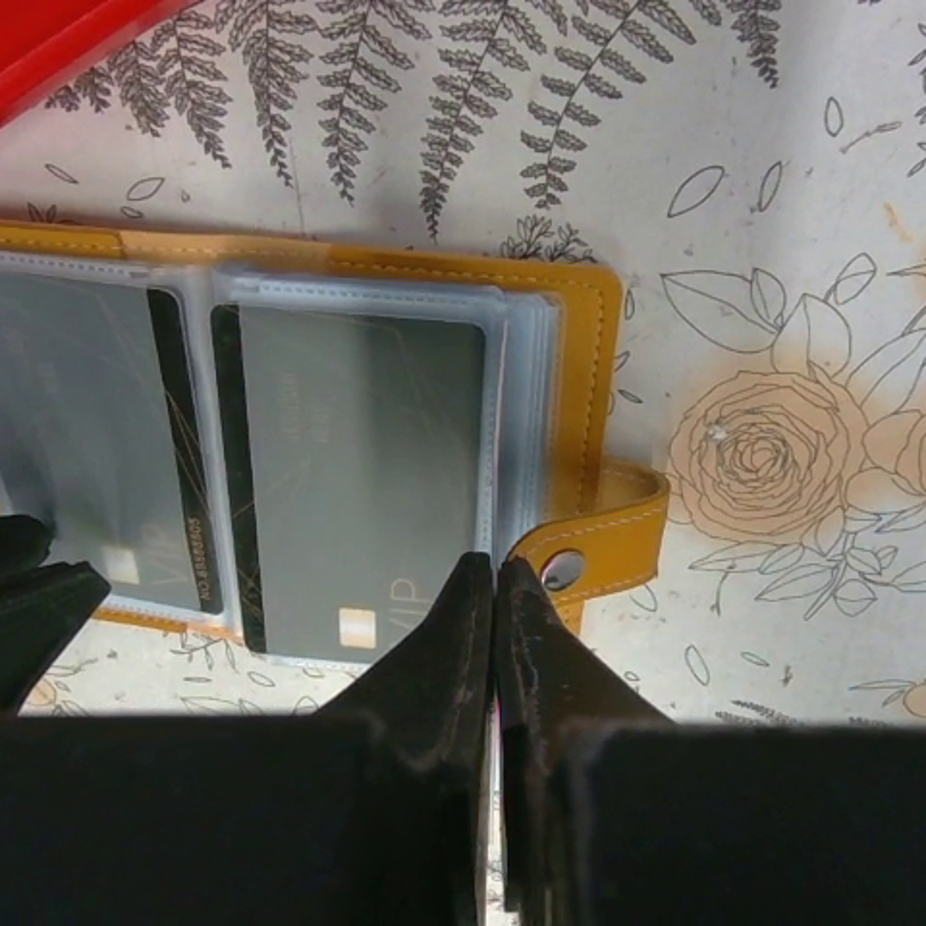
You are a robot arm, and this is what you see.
What does the grey credit card near (348,386) measure across? Give it in centimetres. Something like 5.5cm.
Depth of the card holder near (53,429) from the viewer? Give it in centimetres. Somewhere near 18.7cm.
Measure how far the card holder near (53,429) and the grey credit card near (348,386) are from each other. Give it in centimetres. About 7.3cm apart.
camera to the grey credit card near (348,386) distance pls
Give it in centimetres. About 17.0cm.
